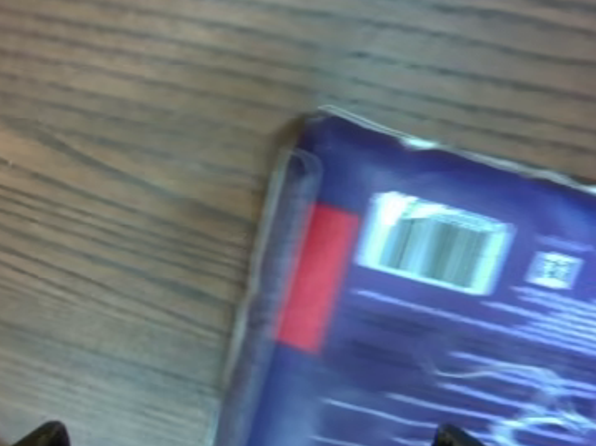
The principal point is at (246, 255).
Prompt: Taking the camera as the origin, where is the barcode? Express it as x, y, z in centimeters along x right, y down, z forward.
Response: (4.6, -0.3, 13.0)

